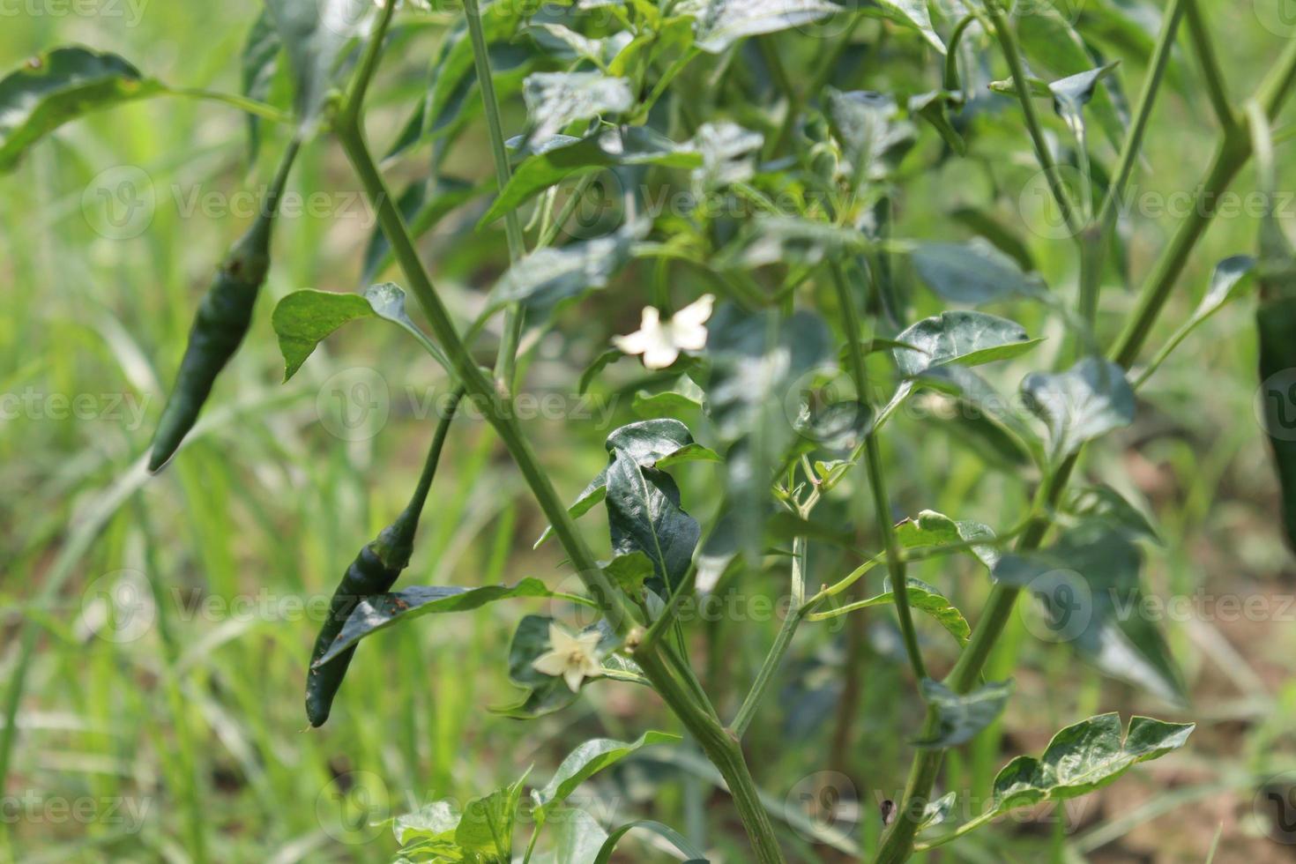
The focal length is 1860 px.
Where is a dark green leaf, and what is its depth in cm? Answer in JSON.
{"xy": [420, 605], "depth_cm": 40.9}
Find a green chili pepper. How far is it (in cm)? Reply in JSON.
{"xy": [371, 579], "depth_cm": 43.2}
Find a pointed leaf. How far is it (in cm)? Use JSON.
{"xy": [587, 162], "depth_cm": 37.8}
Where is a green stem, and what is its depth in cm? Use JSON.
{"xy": [877, 477], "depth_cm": 39.0}
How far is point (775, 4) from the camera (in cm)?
37.7
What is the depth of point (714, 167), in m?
0.37
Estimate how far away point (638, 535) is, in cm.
44.8
